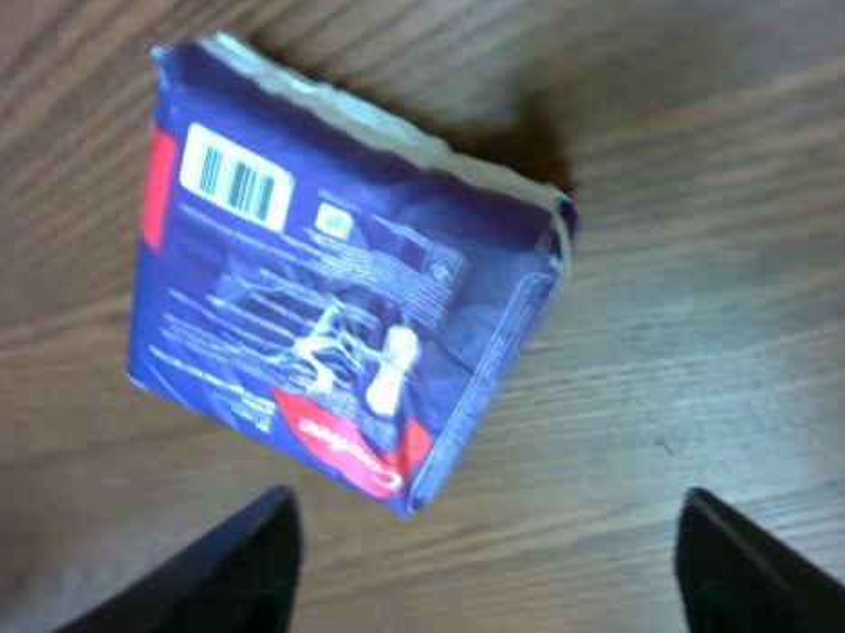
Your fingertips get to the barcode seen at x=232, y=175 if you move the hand 72 mm left, 36 mm up and 91 mm forward.
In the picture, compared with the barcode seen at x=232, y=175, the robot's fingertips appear lower.
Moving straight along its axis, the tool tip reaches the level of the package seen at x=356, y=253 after 85 mm.
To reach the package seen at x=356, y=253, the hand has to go left.
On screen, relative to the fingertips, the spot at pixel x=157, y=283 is higher.
